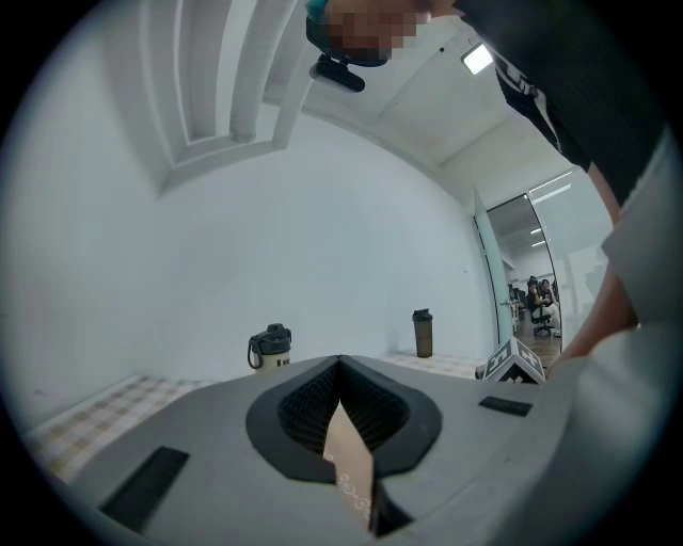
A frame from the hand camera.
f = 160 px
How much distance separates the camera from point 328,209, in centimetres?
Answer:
75.5
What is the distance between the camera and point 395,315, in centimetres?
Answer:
81.2
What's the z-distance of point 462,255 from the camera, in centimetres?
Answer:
143.1
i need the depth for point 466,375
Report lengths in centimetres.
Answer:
38.7
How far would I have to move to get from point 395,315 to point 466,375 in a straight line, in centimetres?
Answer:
45.4
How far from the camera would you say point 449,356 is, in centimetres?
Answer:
59.0
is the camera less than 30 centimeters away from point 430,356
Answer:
nope
